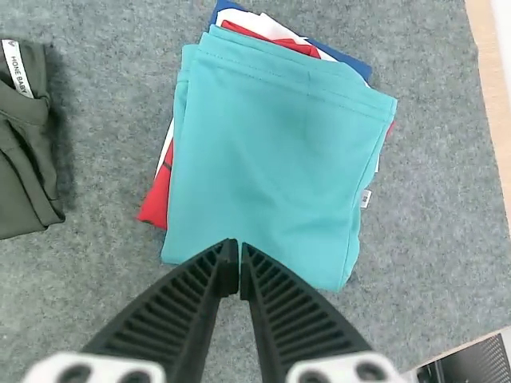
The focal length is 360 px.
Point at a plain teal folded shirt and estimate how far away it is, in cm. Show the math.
Pixel: (275, 167)
Edges: (174, 141), (371, 178)
Apparent span = sqrt((371 - 174)^2 + (178 - 141)^2) = 200 px
True span ≈ 14.3 cm
Distance = focal length * true span / apparent span = 360 * 14.3 / 200 = 25.7 cm
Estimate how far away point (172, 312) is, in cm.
9.5
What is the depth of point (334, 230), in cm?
25.6
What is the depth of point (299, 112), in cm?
25.3
